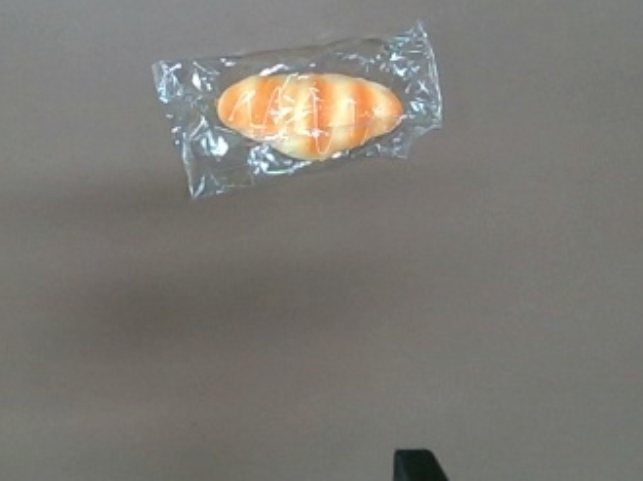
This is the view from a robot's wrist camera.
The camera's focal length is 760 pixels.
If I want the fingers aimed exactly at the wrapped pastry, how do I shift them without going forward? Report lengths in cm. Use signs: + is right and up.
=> [7.5, 4.1]
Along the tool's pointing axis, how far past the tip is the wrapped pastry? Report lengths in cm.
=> 39.9
